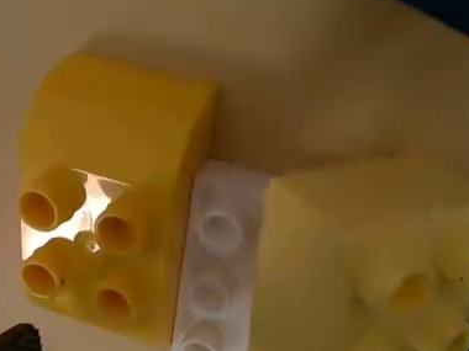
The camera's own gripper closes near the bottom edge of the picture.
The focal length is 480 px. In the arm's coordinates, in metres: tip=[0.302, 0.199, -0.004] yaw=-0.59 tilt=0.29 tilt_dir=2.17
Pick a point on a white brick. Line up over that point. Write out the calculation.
White brick: at (215, 298)
Spot straight below the gripper: (246, 328)
Gap right in the image ≈ -0.007 m
Gap up in the image ≈ 0.006 m
Image right, in the arm's axes = (cos(yaw), sin(yaw)) = (cos(-0.59), sin(-0.59)) = (0.831, -0.556)
Image up, in the arm's axes = (-sin(yaw), cos(yaw)) = (0.556, 0.831)
Move = gap right × image right + gap up × image up = -0.007 × (0.831, -0.556) + 0.006 × (0.556, 0.831) = (-0.002, 0.009) m
Goal = tip + move = (0.302, 0.199) + (-0.002, 0.009) = (0.300, 0.208) m
Distance to move = √((-0.002)² + 0.009²) = 0.009 m
Already lined up (within 0.02 m)? 0.009 < 0.02, so yes
